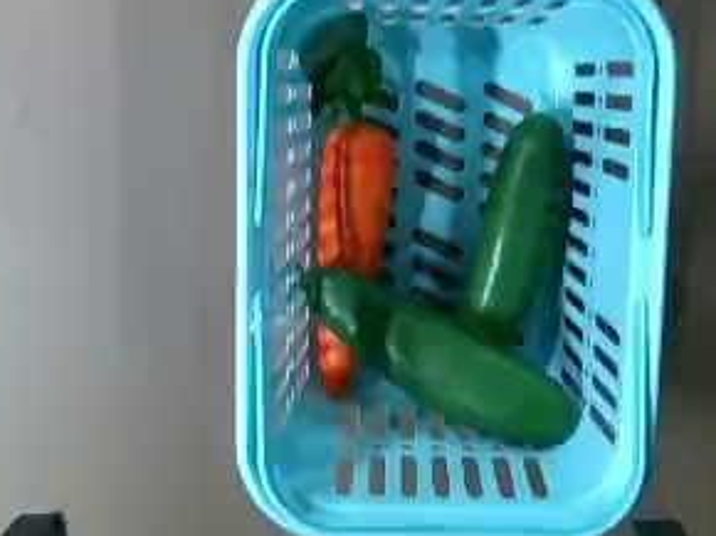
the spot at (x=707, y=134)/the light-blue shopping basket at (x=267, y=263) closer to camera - The light-blue shopping basket at (x=267, y=263).
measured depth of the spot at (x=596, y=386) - 51cm.
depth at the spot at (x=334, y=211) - 55cm.
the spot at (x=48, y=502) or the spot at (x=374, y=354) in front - The spot at (x=374, y=354).
